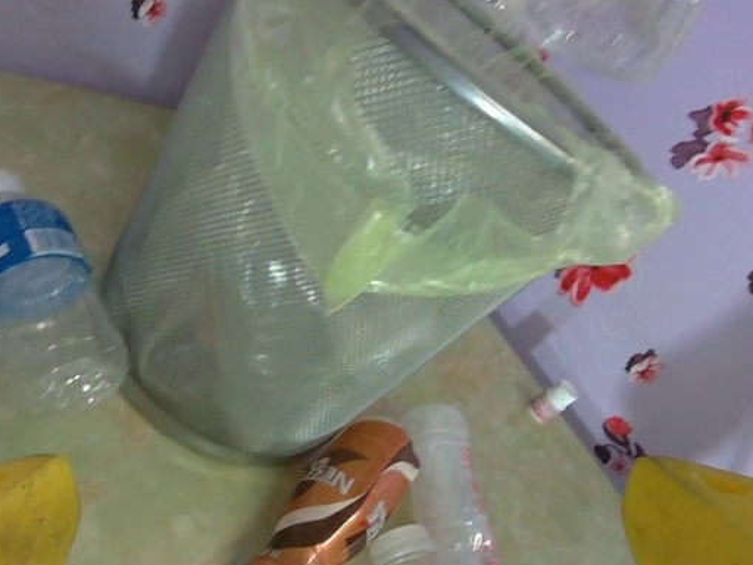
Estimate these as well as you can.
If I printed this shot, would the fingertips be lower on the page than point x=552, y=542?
no
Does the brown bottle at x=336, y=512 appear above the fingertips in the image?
no
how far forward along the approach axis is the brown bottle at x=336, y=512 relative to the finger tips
15.7 cm
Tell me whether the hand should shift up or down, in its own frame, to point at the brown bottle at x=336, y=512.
down
